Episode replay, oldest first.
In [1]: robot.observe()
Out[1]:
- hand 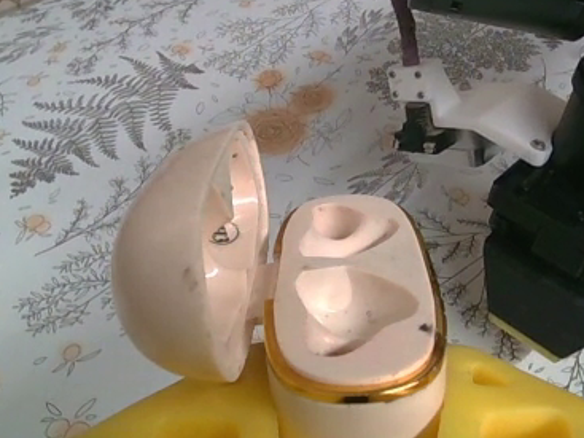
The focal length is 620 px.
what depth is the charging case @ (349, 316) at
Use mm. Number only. 81
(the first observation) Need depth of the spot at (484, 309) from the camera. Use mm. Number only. 316
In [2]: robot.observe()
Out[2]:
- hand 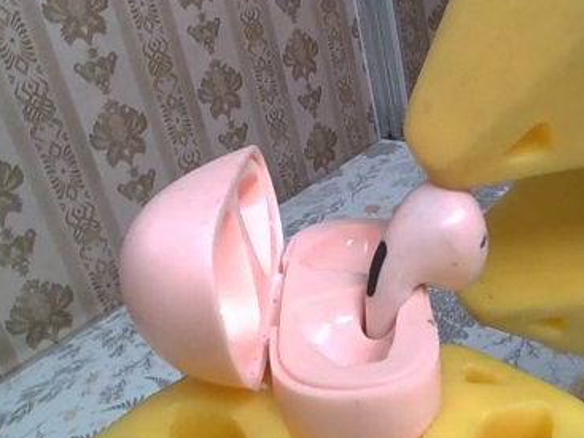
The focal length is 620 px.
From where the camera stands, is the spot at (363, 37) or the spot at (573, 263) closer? spot at (573, 263)
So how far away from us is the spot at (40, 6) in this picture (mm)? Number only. 594
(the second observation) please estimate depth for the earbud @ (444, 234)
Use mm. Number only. 77
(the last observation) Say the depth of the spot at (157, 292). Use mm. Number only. 69
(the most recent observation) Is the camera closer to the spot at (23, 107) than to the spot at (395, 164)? yes
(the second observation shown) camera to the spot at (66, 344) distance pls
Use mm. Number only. 632
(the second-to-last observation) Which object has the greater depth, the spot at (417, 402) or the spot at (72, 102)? spot at (72, 102)
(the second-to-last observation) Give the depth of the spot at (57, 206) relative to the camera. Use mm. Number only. 382
